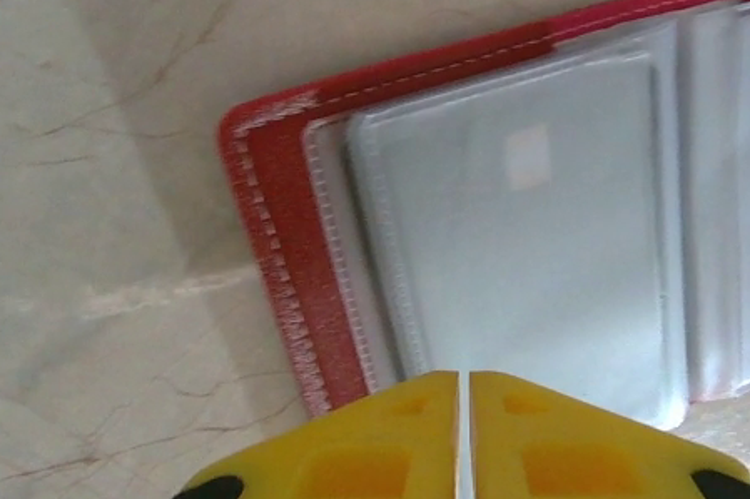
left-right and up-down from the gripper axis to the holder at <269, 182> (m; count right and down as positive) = -0.031, -0.023
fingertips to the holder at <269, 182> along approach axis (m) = 0.025
